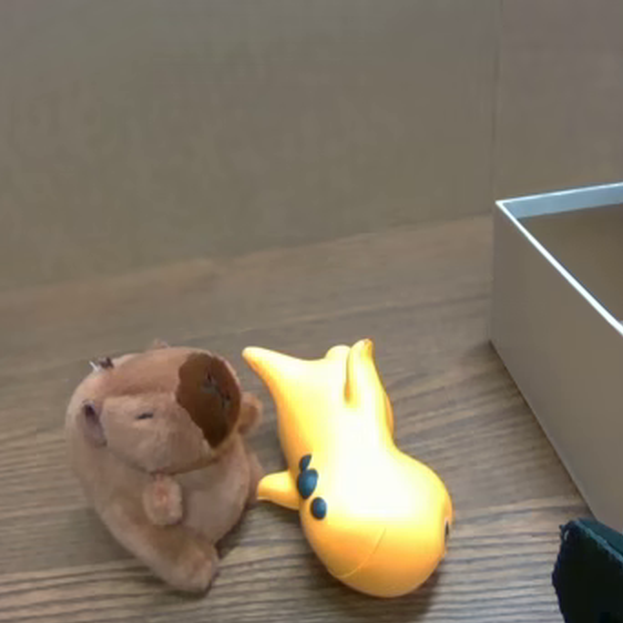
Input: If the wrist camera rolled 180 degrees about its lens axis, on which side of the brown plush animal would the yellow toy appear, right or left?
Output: left
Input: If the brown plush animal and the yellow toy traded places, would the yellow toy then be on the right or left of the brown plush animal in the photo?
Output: left
